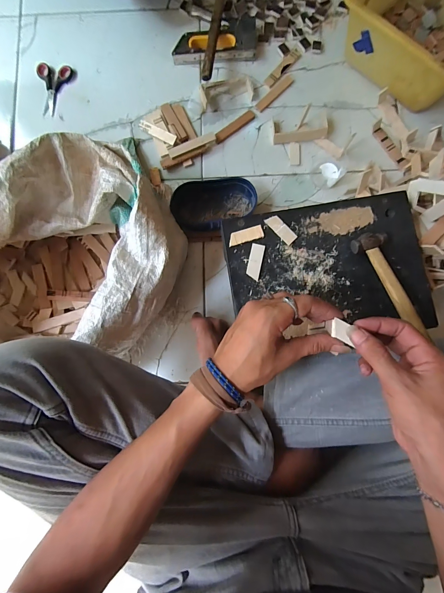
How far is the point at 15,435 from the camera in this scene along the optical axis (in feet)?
0.81

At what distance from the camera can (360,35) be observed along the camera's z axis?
503 millimetres

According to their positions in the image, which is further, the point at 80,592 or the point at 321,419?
the point at 321,419

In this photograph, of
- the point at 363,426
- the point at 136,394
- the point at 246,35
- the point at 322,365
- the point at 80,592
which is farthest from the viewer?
the point at 246,35

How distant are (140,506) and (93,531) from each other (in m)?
0.04

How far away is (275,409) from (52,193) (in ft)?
1.56

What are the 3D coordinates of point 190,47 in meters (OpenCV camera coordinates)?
(-0.065, -0.505, 0.574)

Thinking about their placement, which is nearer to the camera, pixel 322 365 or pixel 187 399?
pixel 187 399

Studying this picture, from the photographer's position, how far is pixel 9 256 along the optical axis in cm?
53.3

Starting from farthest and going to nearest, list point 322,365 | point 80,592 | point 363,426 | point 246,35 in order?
point 246,35 → point 322,365 → point 363,426 → point 80,592

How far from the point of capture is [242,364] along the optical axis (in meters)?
0.28

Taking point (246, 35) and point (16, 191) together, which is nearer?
point (16, 191)

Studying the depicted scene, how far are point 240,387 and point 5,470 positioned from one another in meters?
0.23

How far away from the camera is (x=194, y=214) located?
1.823ft

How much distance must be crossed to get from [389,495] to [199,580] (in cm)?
25.0

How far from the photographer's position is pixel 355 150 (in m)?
0.55

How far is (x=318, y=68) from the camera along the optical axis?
0.58 metres

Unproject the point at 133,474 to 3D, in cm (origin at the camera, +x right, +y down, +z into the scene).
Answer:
(-8.1, 16.3, 26.1)

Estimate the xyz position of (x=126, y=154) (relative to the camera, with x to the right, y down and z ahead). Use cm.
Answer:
(-14.7, -21.7, 43.2)

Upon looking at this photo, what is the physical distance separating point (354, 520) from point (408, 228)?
15.47 inches

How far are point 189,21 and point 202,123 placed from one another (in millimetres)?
230

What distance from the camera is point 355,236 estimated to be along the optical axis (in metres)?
0.41

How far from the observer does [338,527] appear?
34.5 cm
